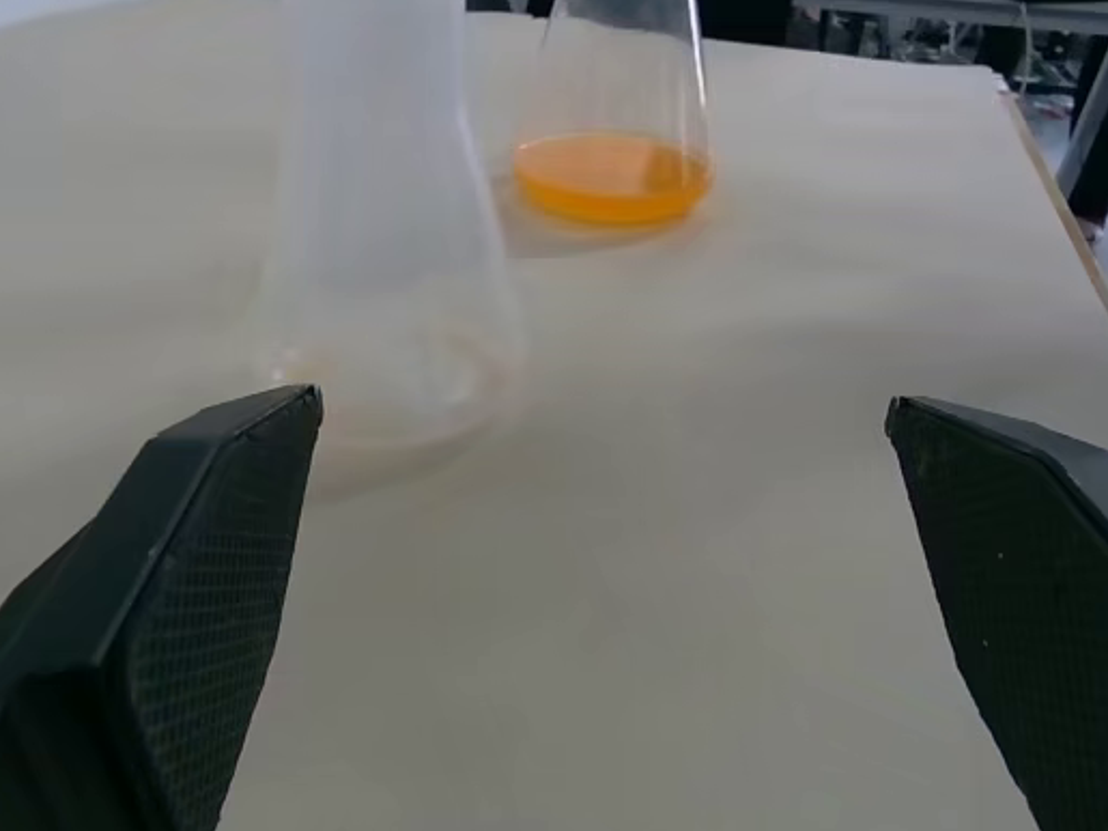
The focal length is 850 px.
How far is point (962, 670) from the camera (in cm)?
8.5
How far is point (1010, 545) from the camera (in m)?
0.078
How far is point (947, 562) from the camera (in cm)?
8.9
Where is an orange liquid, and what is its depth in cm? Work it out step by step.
Position in the image: (575, 188)
Edges: (517, 178), (711, 178)
Size in the image = 711 - 517 = 194 px
True size ≈ 8.9 cm
Depth = focal length · true size / size in the image = 850 · 8.9 / 194 = 39.0 cm
